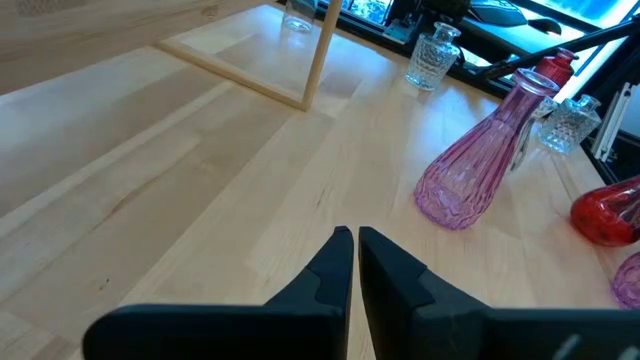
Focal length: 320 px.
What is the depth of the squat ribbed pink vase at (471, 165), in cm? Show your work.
Physical span ≈ 15.1 cm
Endpoints: (435, 221), (534, 72)
Apparent span = √((534 − 435)² + (221 − 72)²) = 179 px
Depth = focal length × physical span ÷ apparent span = 320 × 15.1 ÷ 179 = 27.0 cm
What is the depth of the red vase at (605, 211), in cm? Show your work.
Physical span ≈ 6.6 cm
Endpoints: (605, 187), (605, 245)
Apparent span = 245 − 187 = 58 px
Depth = focal length × physical span ÷ apparent span = 320 × 6.6 ÷ 58 = 36.4 cm
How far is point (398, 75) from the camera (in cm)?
58.2
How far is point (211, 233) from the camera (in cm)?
22.9
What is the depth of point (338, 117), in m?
0.408
